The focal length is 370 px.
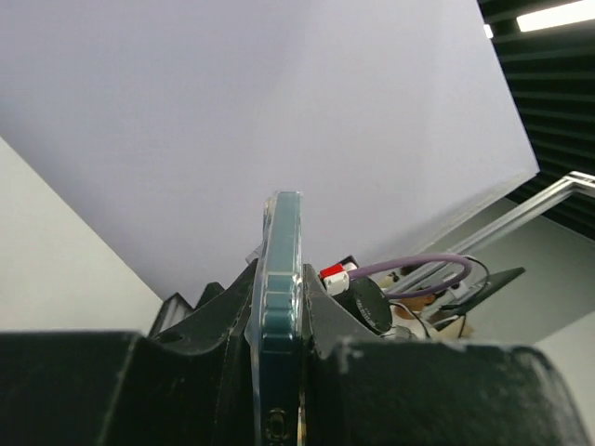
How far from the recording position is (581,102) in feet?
7.854

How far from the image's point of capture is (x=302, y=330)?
0.082 metres

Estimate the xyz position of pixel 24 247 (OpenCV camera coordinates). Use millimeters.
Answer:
(-424, 32, 565)

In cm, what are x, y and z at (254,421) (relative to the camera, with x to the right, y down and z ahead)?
(-1.0, 4.8, 9.0)

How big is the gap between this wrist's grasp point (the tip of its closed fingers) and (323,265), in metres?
0.778

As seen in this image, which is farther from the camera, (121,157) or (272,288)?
(121,157)

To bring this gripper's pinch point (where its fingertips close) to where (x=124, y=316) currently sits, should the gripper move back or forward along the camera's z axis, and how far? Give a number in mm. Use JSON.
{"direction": "forward", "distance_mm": 522}

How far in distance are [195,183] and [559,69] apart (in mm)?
2652

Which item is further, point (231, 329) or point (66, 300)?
point (66, 300)

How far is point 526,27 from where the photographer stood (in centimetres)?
227.7

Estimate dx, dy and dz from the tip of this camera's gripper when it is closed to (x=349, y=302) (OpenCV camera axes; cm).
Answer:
(5.2, 4.9, 17.3)

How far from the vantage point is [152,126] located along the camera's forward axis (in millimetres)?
740

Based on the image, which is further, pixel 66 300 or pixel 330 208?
pixel 330 208

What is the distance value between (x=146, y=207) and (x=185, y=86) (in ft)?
0.877

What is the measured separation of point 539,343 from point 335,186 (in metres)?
2.293

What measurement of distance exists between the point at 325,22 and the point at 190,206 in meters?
0.479

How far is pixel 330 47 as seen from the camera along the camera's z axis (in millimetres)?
754

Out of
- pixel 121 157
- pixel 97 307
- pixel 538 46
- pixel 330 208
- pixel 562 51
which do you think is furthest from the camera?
pixel 538 46

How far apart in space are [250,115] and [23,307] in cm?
52.1

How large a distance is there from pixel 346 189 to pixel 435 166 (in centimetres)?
22.9

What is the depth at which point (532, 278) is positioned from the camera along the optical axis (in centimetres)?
283.6

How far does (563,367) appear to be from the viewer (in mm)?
2129

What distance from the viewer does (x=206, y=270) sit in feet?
2.847

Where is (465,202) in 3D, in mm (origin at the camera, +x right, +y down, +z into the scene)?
(435, -64, 933)

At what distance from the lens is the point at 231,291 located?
108 mm

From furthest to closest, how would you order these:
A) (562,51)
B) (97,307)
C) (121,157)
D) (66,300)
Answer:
(562,51) > (121,157) > (97,307) > (66,300)

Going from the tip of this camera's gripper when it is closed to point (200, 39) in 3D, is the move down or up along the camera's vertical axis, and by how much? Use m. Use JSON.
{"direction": "up", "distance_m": 0.381}
